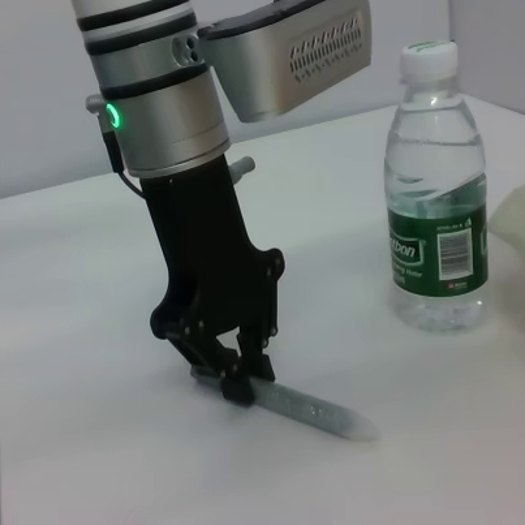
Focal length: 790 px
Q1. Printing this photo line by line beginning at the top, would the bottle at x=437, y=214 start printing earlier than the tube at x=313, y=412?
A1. yes

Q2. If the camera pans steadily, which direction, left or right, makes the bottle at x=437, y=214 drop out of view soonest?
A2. left

